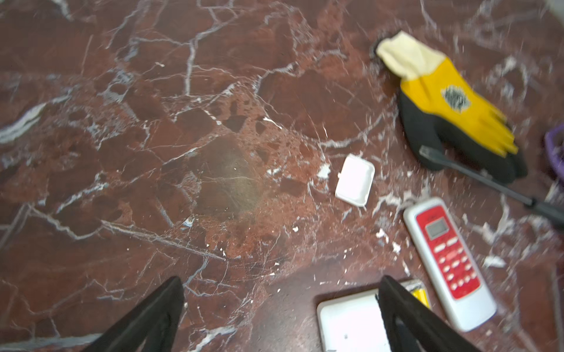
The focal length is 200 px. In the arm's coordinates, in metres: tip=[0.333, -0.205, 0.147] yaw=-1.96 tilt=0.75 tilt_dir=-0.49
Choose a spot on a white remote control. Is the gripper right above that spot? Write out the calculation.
White remote control: pixel (465, 296)
Spot straight below the gripper: (267, 259)
Offset right in the picture ≈ 0.223 m
Offset up in the picture ≈ -0.039 m
Picture right, in the arm's axes = (cos(yaw), sin(yaw)) = (cos(-1.96), sin(-1.96)) = (-0.379, -0.925)
Picture up, in the arm's axes = (-sin(yaw), cos(yaw)) = (0.925, -0.379)
Move = offset right × picture right + offset up × picture up = 0.223 × (-0.379, -0.925) + (-0.039) × (0.925, -0.379) = (-0.121, -0.191) m
Target = tip + move = (0.333, -0.205) + (-0.121, -0.191) = (0.212, -0.396) m
Distance to move = √((-0.121)² + (-0.191)²) = 0.226 m
Lined up (within 0.02 m)? 0.226 ≥ 0.02, so no
